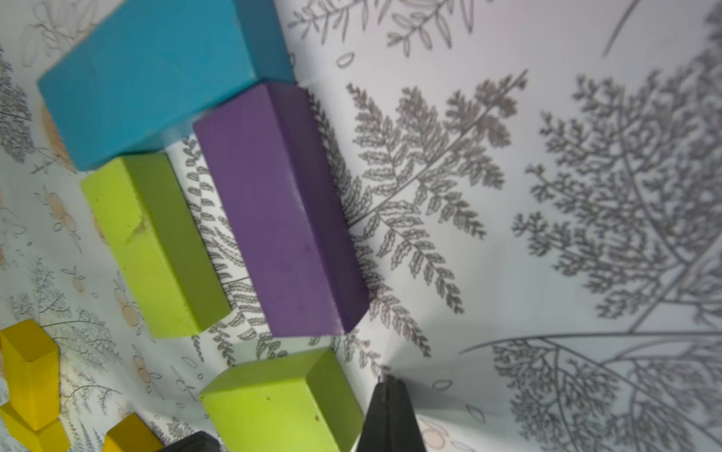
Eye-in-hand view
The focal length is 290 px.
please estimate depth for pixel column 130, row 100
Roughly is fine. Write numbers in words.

nine centimetres

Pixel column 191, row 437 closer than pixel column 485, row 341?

nope

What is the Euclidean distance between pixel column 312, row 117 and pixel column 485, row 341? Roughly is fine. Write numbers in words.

seven centimetres

